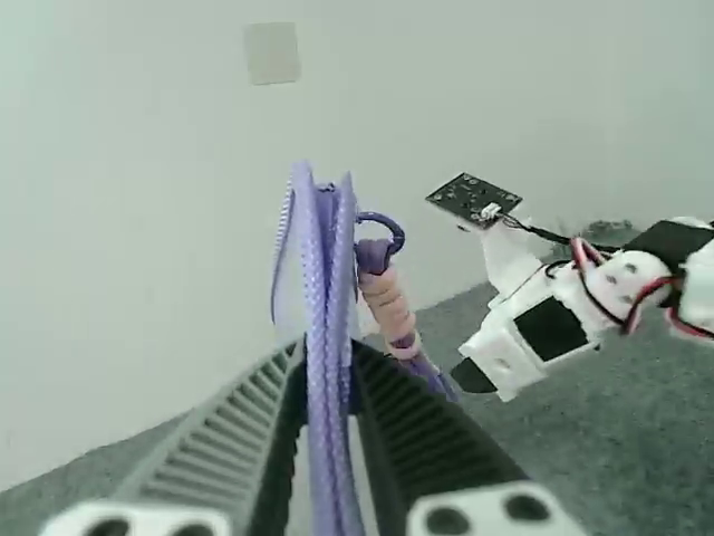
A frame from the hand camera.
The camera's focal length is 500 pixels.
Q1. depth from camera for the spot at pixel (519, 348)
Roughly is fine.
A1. 244 mm

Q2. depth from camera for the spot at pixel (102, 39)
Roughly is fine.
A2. 451 mm

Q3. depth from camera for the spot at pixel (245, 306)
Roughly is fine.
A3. 581 mm

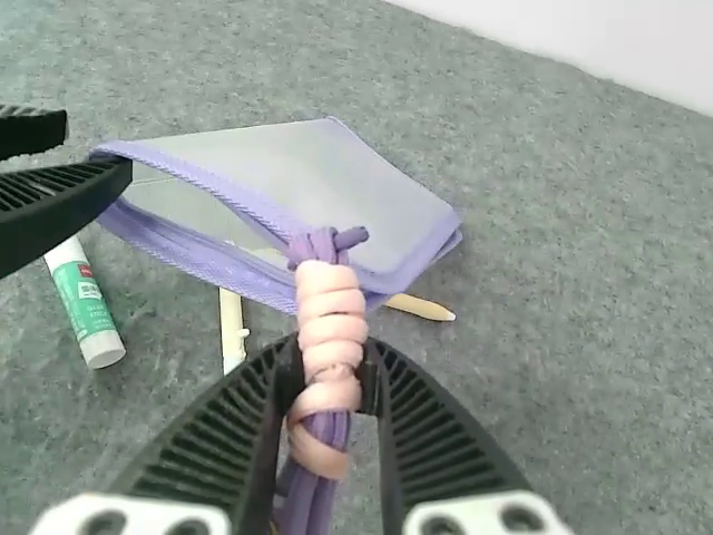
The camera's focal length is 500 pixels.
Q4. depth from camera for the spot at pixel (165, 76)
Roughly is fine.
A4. 378 mm

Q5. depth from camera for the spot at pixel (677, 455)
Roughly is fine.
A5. 307 mm

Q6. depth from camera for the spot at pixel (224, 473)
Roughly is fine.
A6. 84 mm

